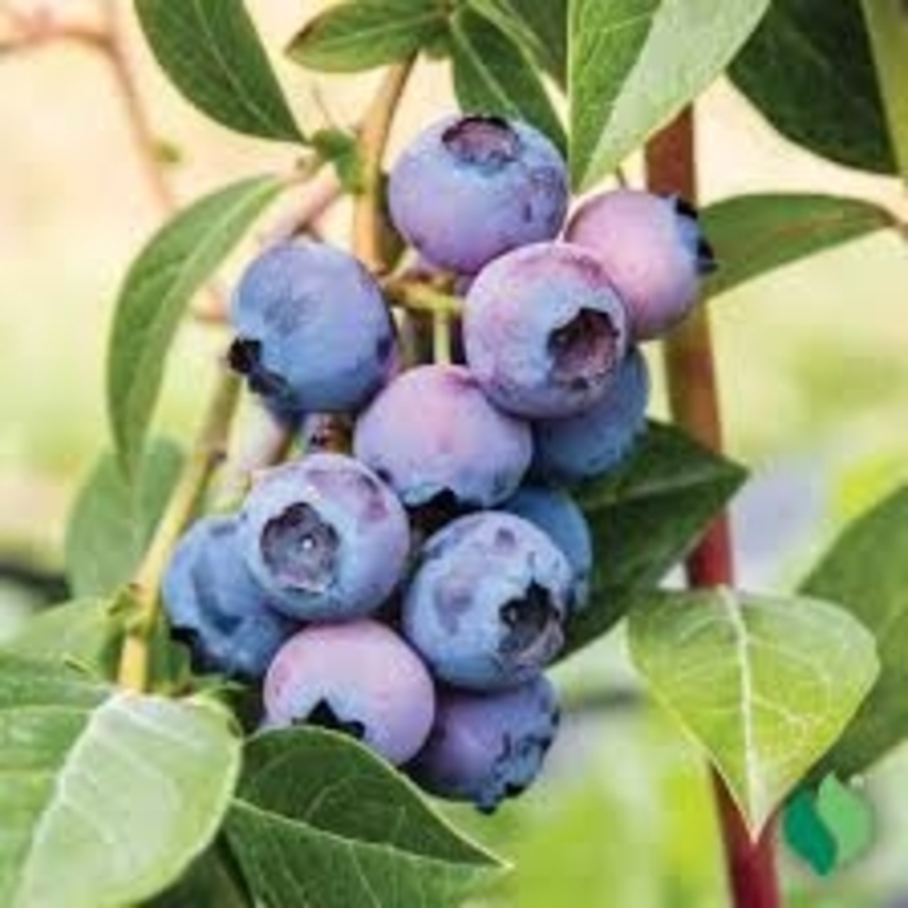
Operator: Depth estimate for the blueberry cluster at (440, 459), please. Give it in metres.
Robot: about 0.407 metres
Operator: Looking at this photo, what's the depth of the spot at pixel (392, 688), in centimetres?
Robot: about 40.4 centimetres
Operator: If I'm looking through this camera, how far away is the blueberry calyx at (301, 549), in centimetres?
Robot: about 40.4 centimetres
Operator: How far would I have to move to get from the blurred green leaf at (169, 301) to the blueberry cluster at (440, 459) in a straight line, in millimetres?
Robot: about 60 millimetres
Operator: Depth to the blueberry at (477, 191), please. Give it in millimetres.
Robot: about 410 millimetres
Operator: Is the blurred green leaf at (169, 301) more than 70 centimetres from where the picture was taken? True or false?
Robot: false
